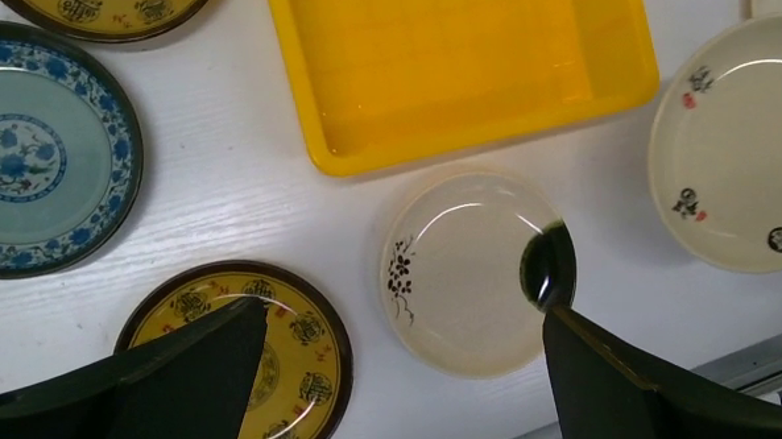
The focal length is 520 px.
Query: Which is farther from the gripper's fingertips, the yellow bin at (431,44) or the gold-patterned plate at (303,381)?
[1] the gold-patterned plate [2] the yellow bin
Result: 2
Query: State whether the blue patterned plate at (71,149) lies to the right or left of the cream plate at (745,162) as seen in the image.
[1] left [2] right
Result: 1
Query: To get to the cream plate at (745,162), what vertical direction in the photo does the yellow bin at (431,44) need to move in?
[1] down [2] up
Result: 1
